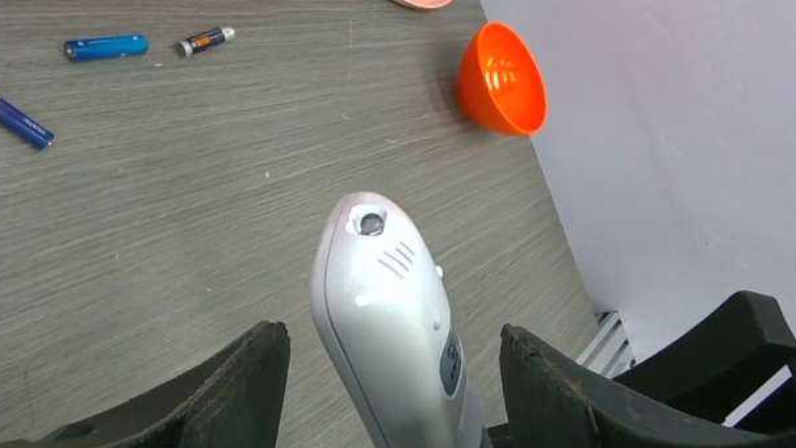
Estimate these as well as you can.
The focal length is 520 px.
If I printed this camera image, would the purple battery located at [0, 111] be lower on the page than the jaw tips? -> no
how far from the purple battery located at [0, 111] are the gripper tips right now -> 232 millimetres
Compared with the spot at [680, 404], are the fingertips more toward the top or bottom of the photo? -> top
